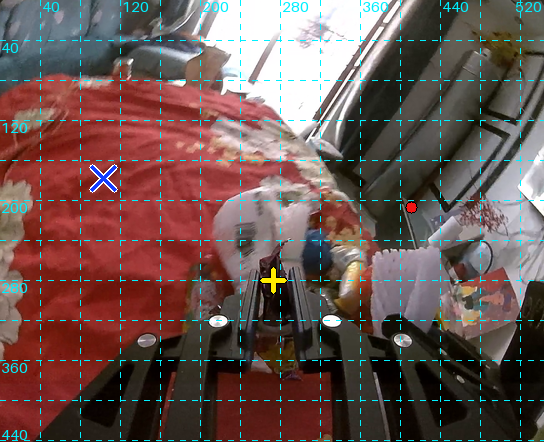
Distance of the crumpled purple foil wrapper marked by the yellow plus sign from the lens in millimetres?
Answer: Approx. 107 mm.
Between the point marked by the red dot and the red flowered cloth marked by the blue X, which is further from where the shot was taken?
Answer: The point marked by the red dot.
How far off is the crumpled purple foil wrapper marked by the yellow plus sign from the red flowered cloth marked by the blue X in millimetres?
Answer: Approx. 241 mm.
